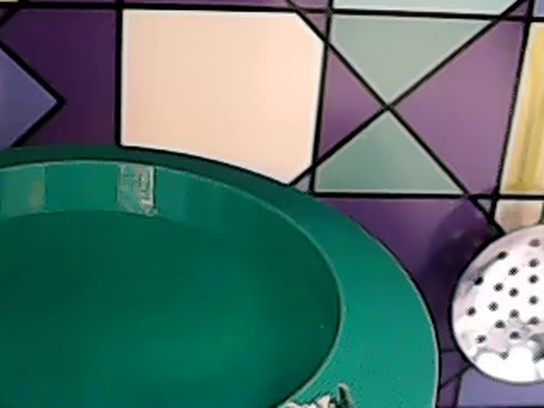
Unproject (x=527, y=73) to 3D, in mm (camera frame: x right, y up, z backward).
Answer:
(86, 44, -377)

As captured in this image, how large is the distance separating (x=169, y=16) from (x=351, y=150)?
77 millimetres

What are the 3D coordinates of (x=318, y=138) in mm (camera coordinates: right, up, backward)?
(16, 22, -379)

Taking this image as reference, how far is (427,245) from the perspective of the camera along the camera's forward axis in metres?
0.400

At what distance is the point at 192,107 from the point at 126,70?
25 mm

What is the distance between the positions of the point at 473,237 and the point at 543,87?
2.33 inches

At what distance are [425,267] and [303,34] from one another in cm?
9.9

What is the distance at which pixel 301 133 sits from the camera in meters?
0.377

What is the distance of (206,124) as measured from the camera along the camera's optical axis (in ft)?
1.223

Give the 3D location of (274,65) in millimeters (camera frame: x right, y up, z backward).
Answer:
(1, 45, -366)

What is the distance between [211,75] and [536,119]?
0.113 m

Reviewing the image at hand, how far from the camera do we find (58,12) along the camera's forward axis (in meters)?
0.352

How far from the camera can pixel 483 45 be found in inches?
14.61

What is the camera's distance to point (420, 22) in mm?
366

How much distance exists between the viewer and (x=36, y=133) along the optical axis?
368mm

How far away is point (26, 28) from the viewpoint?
0.353 meters

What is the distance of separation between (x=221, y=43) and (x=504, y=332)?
0.462 ft

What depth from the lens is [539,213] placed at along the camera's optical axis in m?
0.399
